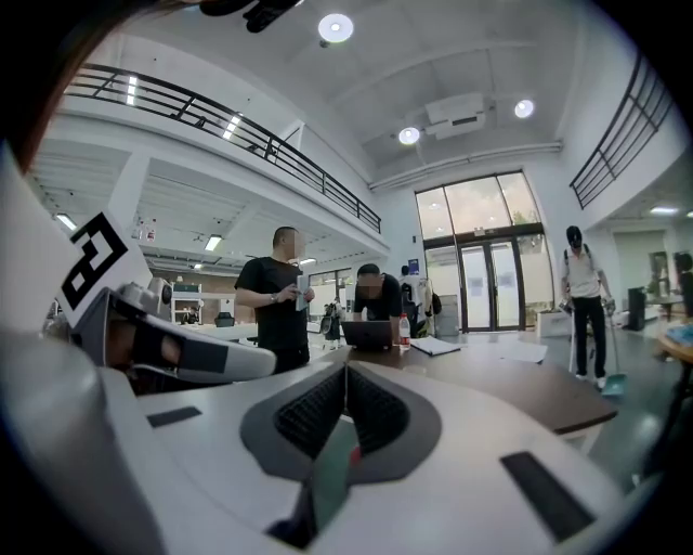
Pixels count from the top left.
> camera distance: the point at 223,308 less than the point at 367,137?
no
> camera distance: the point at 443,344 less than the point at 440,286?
yes
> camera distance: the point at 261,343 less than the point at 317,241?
yes
